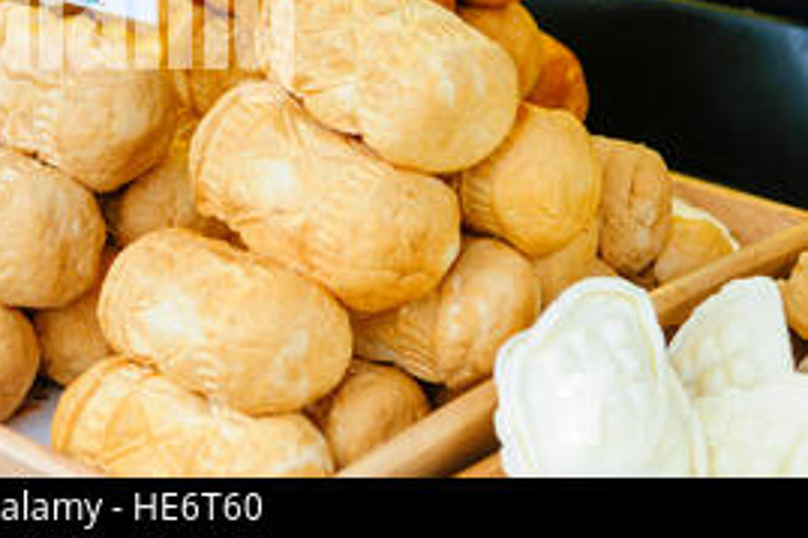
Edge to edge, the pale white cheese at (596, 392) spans 7.2 cm.
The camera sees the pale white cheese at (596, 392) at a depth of 78.4 cm.
